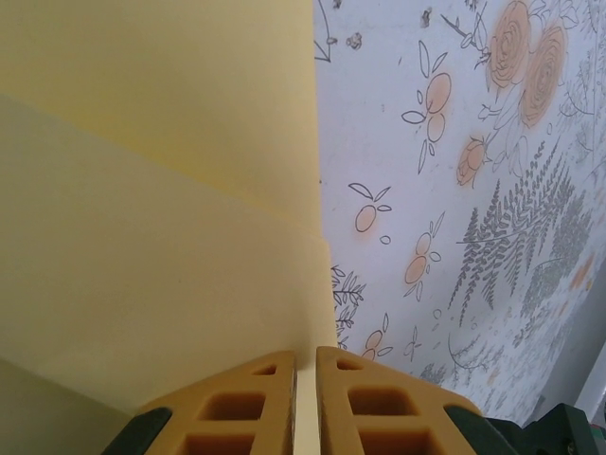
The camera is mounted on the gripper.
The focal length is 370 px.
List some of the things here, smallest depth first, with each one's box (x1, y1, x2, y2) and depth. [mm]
- yellow paper sheet: [0, 98, 335, 411], 61 mm
- yellow paper sheet: [0, 0, 321, 235], 62 mm

